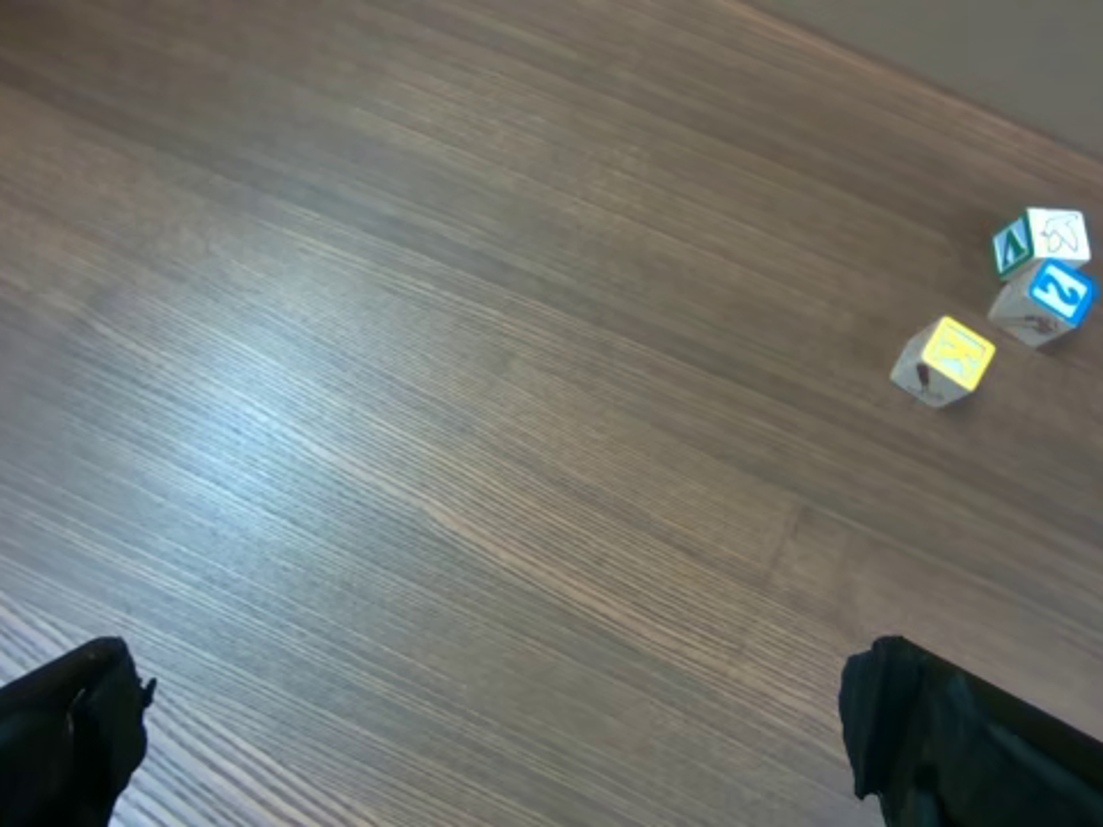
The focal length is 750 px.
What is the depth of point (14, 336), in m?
0.384
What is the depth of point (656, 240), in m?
0.419
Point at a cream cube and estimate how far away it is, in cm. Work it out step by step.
Position in the image: (945, 359)
Opposite edges: (919, 399), (966, 328)
Apparent size = sqrt((966 - 919)**2 + (399 - 328)**2) = 85 px
Real size ~ 4.2 cm
Distance from the camera = focal length * real size / apparent size = 750 * 4.2 / 85 = 37.1 cm
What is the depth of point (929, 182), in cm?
43.9
